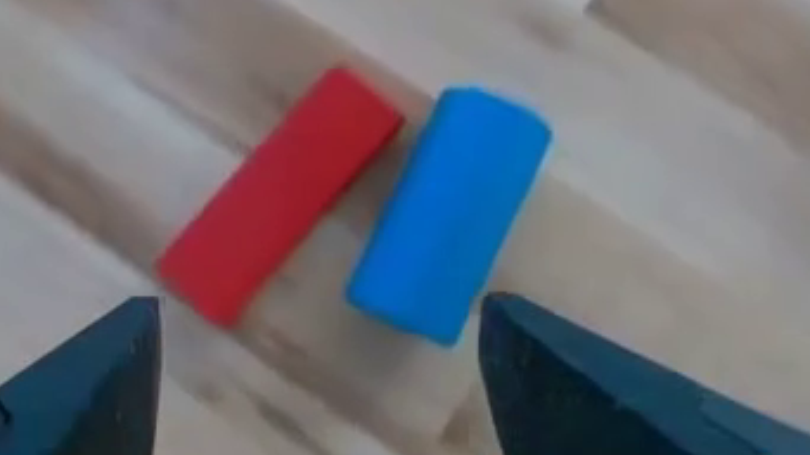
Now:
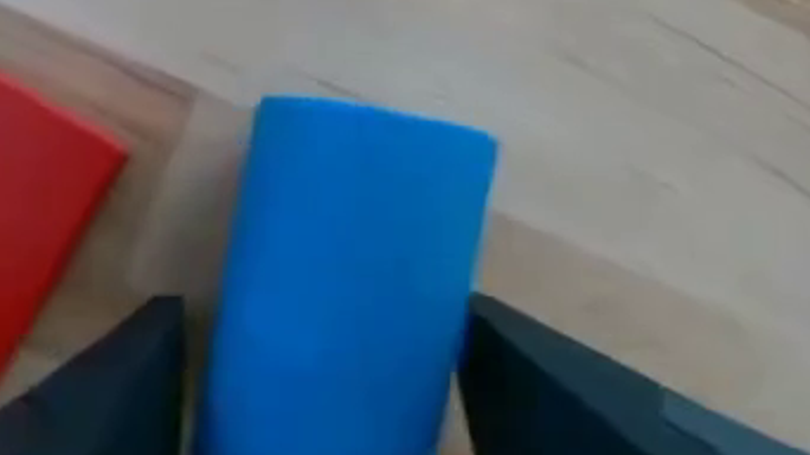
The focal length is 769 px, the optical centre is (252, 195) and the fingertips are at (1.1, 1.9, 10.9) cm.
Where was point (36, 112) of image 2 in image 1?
[372, 93]
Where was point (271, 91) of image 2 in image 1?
[454, 85]
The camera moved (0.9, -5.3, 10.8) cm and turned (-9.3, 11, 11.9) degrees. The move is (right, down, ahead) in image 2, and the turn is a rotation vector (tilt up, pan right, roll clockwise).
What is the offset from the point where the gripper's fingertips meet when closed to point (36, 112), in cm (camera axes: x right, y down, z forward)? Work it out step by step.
Same point in image 1: (372, 93)
Lens distortion: small
Without the rotation = (372, 93) rotated by (9.3, -11, -11.9) degrees = (188, -44)
Disparity in y = -44 − 112 = -156 px
Pixels from centre = -44 − 195 = -239 px
Depth = (focal length × move down − pixels from centre × move ahead) ÷ disparity = (769 × (-5.3) − (-239) × 10.8) ÷ (-156) = (-4075.7 − (-2581.2)) ÷ (-156) = -1494.5 ÷ (-156) = 9.6 cm
Right of the camera = (x − centre x) × depth ÷ focal length = (36 − 252) × 9.6 ÷ 769 = -2.7 cm
Down from the camera = (y − centre y) × depth ÷ focal length = (112 − 195) × 9.6 ÷ 769 = -1.0 cm
Offset = (right, down, depth) − fingertips = (-2.7, -1.0, 9.6) − (1.1, 1.9, 10.9) = (-3.8, -2.9, -1.3) cm
If I closed now, would that point be between the fingertips? no
